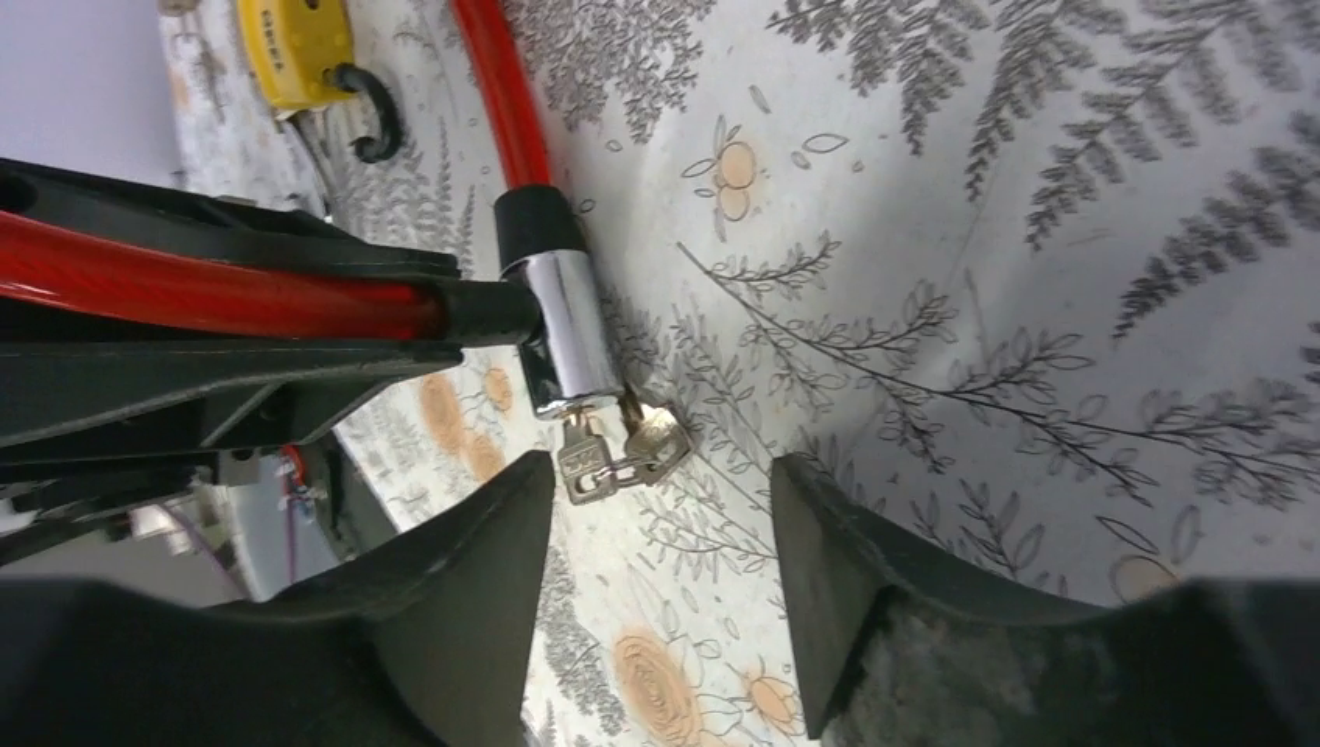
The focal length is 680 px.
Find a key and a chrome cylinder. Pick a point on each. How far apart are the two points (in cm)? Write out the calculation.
Key: at (657, 447), depth: about 17.6 cm
Chrome cylinder: at (570, 369), depth: about 16.9 cm
Difference across the image: about 3.0 cm
Depth difference = 17.6 - 16.9 = 0.7 cm
Total distance = sqrt(difference across the image^2 + depth difference^2) = sqrt(3.0^2 + 0.7^2) = 3.1 cm
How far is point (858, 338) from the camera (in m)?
0.13
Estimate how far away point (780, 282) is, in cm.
14.1
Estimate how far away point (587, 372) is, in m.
0.17
